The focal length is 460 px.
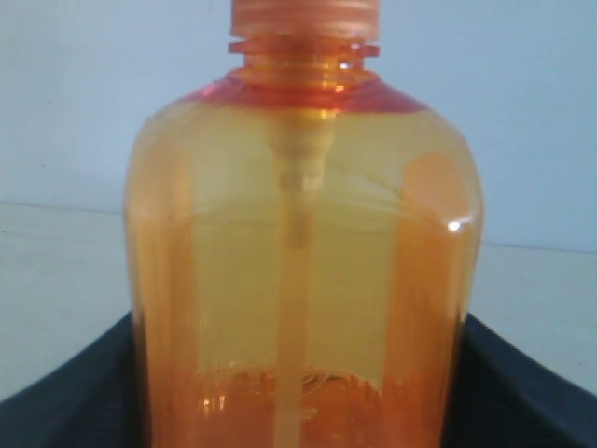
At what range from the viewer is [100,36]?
419mm

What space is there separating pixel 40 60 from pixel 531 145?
18.40 inches

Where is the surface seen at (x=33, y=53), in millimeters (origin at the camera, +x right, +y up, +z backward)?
(-245, 140, -431)

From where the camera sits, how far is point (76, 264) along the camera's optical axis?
1.353ft

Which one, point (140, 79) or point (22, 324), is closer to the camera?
point (22, 324)

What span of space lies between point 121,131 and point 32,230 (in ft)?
0.44

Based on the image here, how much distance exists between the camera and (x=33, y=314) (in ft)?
1.15

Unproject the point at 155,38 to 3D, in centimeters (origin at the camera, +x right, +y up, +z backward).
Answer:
(-12.7, 14.9, -41.6)

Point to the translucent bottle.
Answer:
(304,279)

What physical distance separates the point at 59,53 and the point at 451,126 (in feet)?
1.22

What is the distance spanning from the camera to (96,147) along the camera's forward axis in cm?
47.1

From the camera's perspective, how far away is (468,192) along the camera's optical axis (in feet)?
1.48

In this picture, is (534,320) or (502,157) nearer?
(534,320)

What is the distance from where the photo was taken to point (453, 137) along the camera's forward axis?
17.20 inches

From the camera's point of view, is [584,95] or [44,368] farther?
[584,95]

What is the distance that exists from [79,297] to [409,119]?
32.3cm

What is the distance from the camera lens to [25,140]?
18.64 inches

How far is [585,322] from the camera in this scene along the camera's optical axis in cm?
37.7
